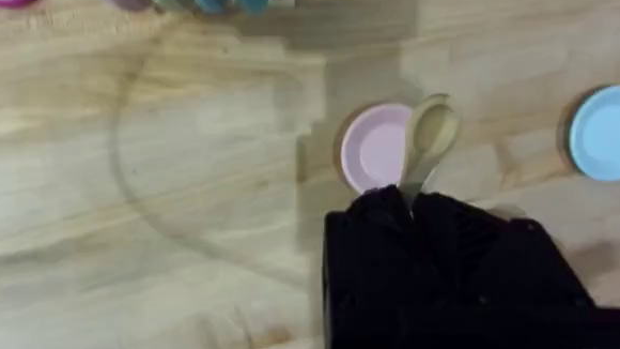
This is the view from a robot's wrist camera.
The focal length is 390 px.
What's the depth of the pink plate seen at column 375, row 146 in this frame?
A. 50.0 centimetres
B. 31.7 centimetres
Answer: B
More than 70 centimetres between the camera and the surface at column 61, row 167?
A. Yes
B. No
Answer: B
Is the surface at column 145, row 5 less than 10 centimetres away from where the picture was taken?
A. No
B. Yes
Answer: A
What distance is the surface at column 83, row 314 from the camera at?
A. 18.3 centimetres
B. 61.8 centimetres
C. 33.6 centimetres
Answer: C
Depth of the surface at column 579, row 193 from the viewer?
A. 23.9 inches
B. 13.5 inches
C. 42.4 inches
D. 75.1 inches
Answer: B
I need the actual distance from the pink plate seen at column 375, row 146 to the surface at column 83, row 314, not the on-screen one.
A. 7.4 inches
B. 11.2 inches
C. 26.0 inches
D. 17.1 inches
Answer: B
